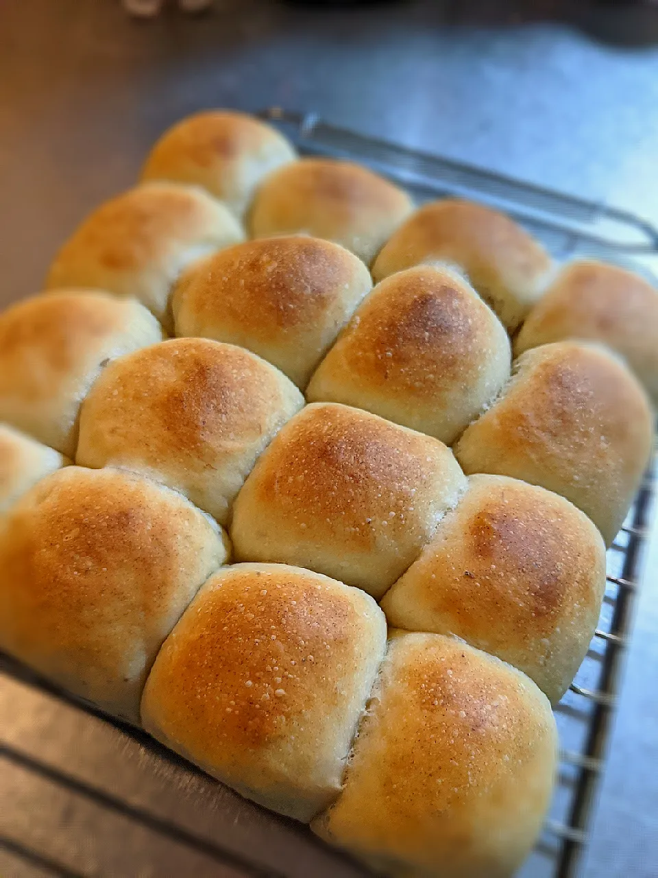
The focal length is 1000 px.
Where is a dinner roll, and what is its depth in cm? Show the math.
Pixel: (268, 683)
Edges: (234, 789), (304, 571)
Apparent span = sqrt((304 - 234)^2 + (789 - 571)^2) = 229 px
Actual span: about 5.8 cm
Depth = focal length * actual span / apparent span = 1000 * 5.8 / 229 = 25.3 cm
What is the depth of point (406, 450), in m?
0.281
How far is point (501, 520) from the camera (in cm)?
27.2
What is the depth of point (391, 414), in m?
0.298
